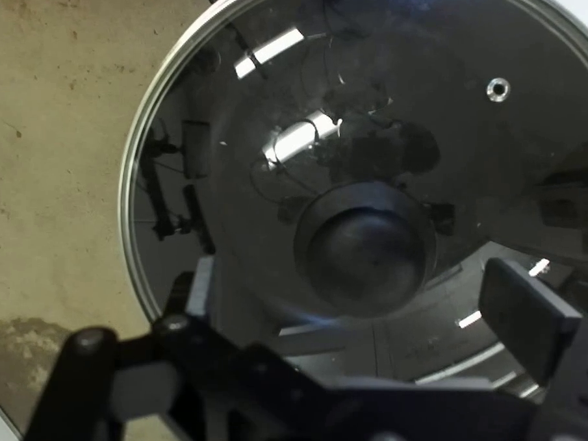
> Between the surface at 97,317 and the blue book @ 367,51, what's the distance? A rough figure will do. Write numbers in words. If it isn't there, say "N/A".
N/A
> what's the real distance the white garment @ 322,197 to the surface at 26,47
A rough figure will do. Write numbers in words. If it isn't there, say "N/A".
N/A
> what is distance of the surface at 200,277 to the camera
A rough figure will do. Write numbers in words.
one hundred forty millimetres
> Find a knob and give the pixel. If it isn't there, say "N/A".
366,261
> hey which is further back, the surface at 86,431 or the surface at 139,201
the surface at 139,201
